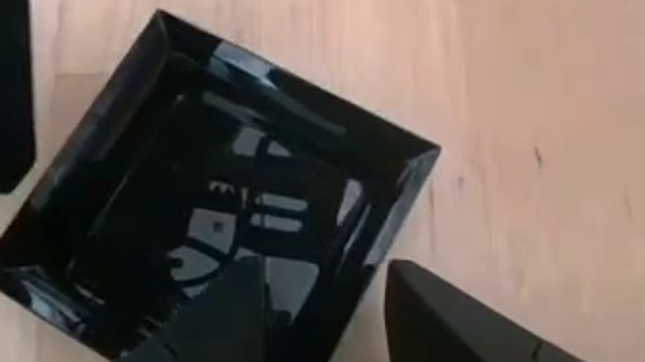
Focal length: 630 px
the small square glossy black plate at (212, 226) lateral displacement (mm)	21 left
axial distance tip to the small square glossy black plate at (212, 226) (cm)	2.3
